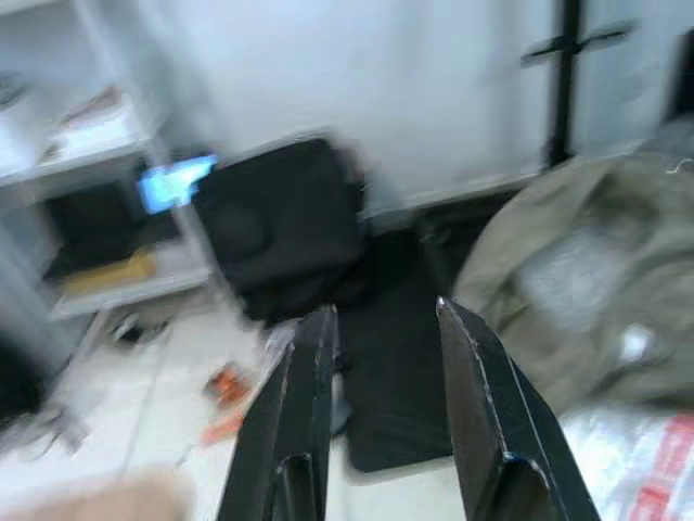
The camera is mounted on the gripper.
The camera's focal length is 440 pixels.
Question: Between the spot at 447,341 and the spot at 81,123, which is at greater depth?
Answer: The spot at 81,123

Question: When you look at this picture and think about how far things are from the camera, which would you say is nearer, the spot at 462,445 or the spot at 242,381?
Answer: The spot at 462,445

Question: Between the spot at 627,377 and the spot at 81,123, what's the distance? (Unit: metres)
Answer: 1.254 m

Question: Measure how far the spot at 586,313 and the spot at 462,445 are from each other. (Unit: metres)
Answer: 0.676 m

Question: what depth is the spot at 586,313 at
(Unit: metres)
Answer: 0.668 m

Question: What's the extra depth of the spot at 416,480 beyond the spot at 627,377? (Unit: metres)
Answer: 0.261 m

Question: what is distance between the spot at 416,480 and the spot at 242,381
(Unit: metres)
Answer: 0.515 m

